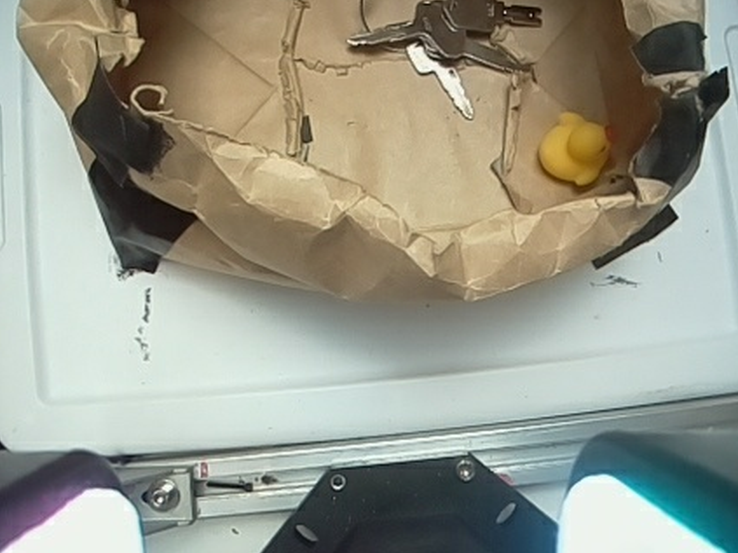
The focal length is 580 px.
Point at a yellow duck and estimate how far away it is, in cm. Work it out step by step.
Position in the image: (576, 147)
Edges: (546, 135), (604, 164)
Apparent size = sqrt((604 - 546)^2 + (164 - 135)^2) = 65 px
True size ≈ 3.3 cm
Depth = focal length * true size / apparent size = 580 * 3.3 / 65 = 29.4 cm
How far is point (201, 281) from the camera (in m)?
0.306
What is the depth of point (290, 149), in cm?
30.4
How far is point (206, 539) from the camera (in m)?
0.295
